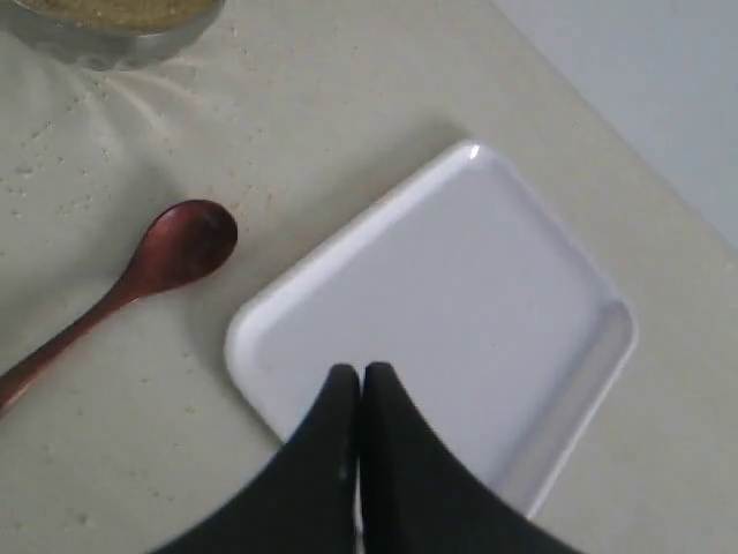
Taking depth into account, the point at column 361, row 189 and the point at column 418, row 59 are 134 millimetres apart.
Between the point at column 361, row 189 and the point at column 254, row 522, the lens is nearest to the point at column 254, row 522.
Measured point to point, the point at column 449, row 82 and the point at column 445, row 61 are 20 millimetres apart.
